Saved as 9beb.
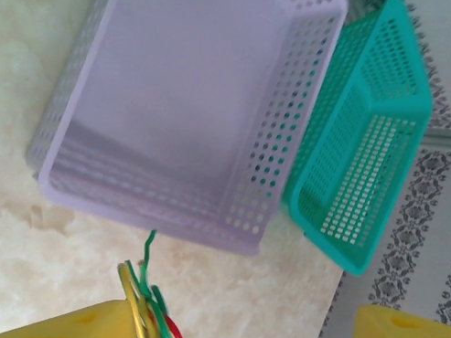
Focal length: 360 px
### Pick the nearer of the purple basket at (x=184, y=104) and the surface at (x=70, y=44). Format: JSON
{"value": "surface at (x=70, y=44)"}

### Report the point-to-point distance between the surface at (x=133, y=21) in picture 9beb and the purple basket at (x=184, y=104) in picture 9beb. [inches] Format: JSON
{"value_in": 4}

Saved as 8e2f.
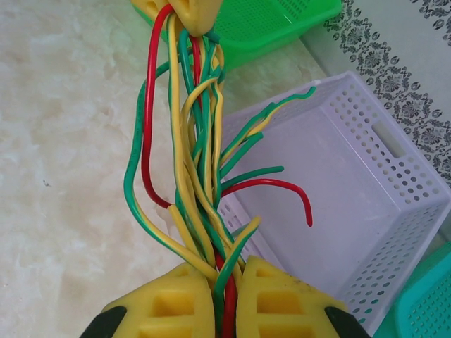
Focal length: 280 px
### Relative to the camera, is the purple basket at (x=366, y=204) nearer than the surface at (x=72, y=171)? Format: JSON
{"value": false}

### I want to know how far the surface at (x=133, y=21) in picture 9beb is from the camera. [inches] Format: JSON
{"value_in": 14}

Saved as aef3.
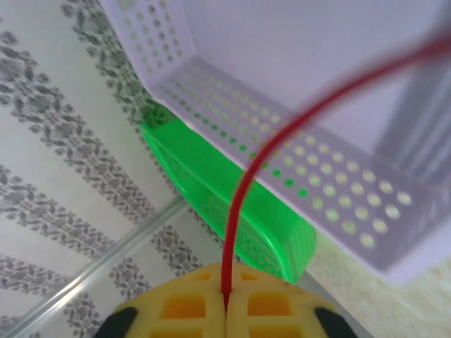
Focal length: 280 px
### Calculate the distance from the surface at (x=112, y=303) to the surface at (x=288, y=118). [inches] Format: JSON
{"value_in": 26}

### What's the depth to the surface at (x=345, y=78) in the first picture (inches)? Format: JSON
{"value_in": 18}

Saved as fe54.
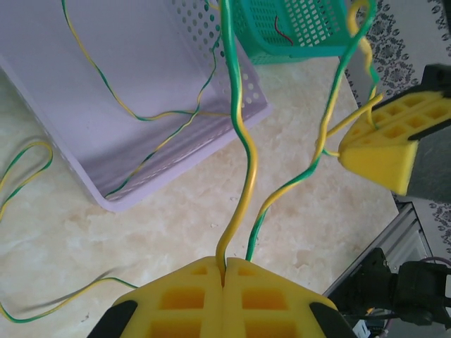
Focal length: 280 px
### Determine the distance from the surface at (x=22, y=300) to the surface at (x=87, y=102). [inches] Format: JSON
{"value_in": 8}

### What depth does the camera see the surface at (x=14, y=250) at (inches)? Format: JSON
{"value_in": 10}

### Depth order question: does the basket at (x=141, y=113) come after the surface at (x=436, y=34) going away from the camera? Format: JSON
{"value": false}

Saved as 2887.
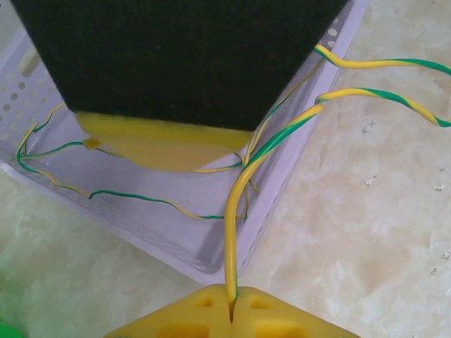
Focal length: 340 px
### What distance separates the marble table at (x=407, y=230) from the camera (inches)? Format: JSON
{"value_in": 11}

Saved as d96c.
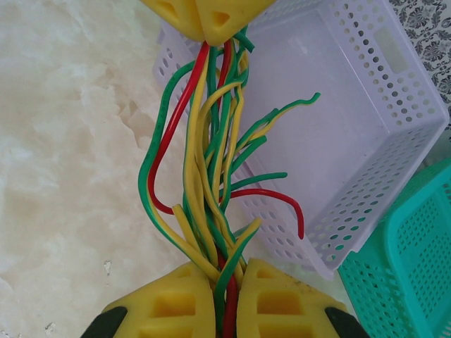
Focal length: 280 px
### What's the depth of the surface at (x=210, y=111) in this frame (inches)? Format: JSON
{"value_in": 4}

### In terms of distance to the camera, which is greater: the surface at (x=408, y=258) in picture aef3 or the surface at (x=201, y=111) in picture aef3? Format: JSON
{"value": "surface at (x=201, y=111) in picture aef3"}

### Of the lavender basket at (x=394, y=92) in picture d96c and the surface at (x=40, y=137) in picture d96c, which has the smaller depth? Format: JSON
{"value": "surface at (x=40, y=137) in picture d96c"}

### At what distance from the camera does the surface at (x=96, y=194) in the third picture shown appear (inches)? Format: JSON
{"value_in": 23}

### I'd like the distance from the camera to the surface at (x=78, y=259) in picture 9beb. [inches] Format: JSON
{"value_in": 14}

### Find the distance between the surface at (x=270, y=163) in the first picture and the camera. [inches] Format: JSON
{"value_in": 17}

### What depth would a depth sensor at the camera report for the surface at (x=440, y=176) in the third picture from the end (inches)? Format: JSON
{"value_in": 6}

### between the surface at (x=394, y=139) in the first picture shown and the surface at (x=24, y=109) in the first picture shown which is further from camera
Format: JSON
{"value": "surface at (x=394, y=139) in the first picture shown"}

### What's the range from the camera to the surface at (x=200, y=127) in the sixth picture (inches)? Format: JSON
{"value_in": 3}

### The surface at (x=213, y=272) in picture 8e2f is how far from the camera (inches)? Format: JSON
{"value_in": 3}

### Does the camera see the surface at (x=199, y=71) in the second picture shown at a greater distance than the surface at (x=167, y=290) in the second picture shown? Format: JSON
{"value": true}

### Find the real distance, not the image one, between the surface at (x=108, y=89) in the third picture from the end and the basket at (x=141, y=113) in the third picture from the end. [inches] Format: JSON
{"value_in": 2}

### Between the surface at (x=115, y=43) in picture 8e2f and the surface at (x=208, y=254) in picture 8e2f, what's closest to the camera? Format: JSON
{"value": "surface at (x=208, y=254) in picture 8e2f"}

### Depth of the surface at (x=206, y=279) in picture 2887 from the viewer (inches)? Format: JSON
{"value_in": 9}

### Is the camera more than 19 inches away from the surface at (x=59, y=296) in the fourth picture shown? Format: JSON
{"value": false}

